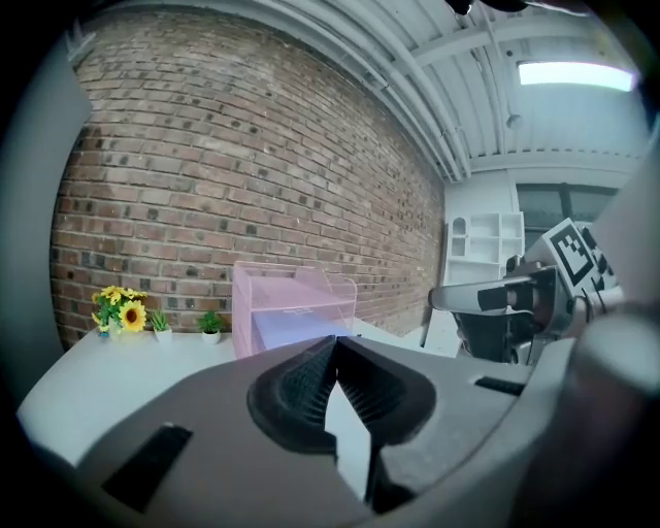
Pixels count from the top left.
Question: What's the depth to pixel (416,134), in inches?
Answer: 52.6 in, roughly.

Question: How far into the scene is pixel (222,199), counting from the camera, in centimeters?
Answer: About 46.4 cm.

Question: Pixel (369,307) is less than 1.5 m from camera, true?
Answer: Yes.

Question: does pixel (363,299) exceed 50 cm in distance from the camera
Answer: Yes.

